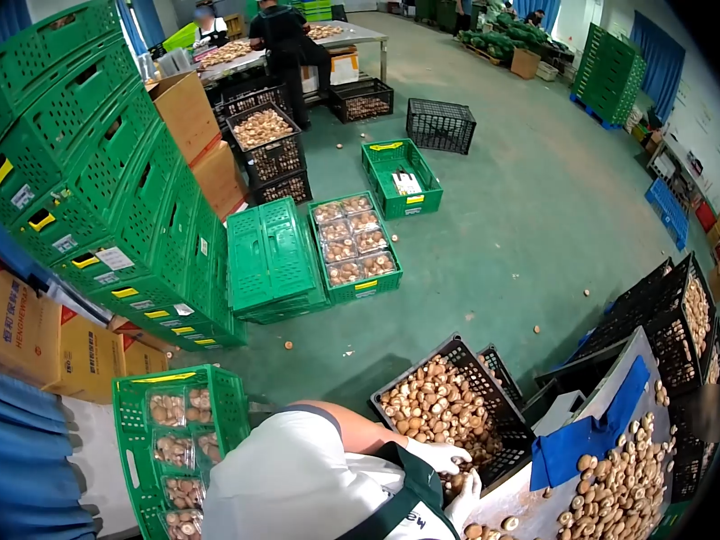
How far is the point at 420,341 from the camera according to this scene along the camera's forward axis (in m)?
1.395

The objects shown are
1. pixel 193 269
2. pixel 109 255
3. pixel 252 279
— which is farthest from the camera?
pixel 252 279

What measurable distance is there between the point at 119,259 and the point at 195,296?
40.9cm

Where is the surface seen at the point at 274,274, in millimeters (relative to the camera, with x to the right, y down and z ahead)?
(-387, 23, 1216)

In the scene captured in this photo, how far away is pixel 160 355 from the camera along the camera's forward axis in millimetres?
1248

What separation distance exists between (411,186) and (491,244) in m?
0.675

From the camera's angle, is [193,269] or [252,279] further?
[252,279]

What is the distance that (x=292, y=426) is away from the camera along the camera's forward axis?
245 millimetres

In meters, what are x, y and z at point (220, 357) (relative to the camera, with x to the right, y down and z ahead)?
(-0.756, 0.487, 1.330)

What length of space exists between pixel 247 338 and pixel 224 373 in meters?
0.744

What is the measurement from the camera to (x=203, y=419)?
2.087 feet

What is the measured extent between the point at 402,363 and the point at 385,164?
4.507 feet

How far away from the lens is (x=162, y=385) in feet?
2.232

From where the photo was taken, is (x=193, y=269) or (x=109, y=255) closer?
(x=109, y=255)

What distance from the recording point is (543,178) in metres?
1.543

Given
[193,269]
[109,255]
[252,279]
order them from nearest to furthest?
1. [109,255]
2. [193,269]
3. [252,279]

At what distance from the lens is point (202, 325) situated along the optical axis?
3.459ft

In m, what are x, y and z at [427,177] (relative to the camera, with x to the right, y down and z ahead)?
(0.472, -0.627, 1.782)

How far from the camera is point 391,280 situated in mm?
1451

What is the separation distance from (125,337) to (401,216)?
178.1cm

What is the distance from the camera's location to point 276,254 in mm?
1282

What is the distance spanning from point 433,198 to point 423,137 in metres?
0.731
